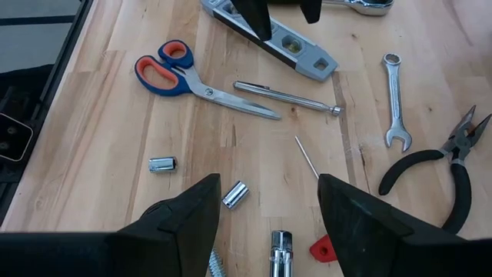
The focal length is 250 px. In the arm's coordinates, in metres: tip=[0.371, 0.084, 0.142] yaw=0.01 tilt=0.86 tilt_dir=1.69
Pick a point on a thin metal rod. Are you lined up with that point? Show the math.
Thin metal rod: at (297, 141)
Where the gripper would land if lowered vertically: (276, 230)
Gap right in the picture ≈ 0.028 m
Gap up in the picture ≈ 0.093 m
Picture right, in the arm's axes = (cos(yaw), sin(yaw)) = (cos(0.01), sin(0.01)) = (1.000, 0.010)
Picture up, in the arm's axes = (-sin(yaw), cos(yaw)) = (-0.010, 1.000)
Move = gap right × picture right + gap up × picture up = 0.028 × (1.000, 0.010) + 0.093 × (-0.010, 1.000) = (0.027, 0.093) m
Target = tip + move = (0.371, 0.084) + (0.027, 0.093) = (0.398, 0.177) m
Length of the move = √(0.027² + 0.093²) = 0.097 m
Lined up (within 0.02 m)? 0.097 ≥ 0.02, so no
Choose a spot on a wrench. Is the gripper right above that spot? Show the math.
Wrench: at (397, 133)
Where the gripper would land if lowered vertically: (276, 230)
Gap right in the picture ≈ 0.133 m
Gap up in the picture ≈ 0.097 m
Picture right, in the arm's axes = (cos(yaw), sin(yaw)) = (cos(0.01), sin(0.01)) = (1.000, 0.010)
Picture up, in the arm's axes = (-sin(yaw), cos(yaw)) = (-0.010, 1.000)
Move = gap right × picture right + gap up × picture up = 0.133 × (1.000, 0.010) + 0.097 × (-0.010, 1.000) = (0.132, 0.098) m
Target = tip + move = (0.371, 0.084) + (0.132, 0.098) = (0.503, 0.182) m
Length of the move = √(0.132² + 0.098²) = 0.164 m
Lined up (within 0.02 m)? 0.164 ≥ 0.02, so no
